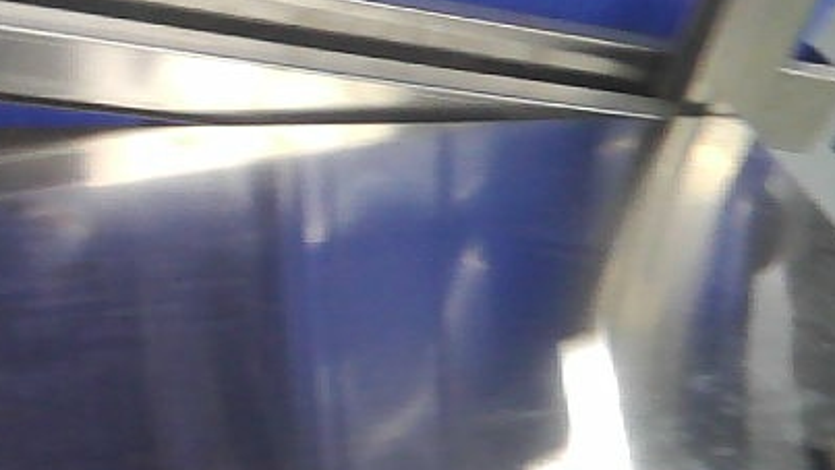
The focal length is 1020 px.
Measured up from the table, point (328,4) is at 5.2 cm.
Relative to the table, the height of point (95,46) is 4.3 cm.
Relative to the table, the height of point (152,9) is 4.6 cm.
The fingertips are 23.4 cm off the table.
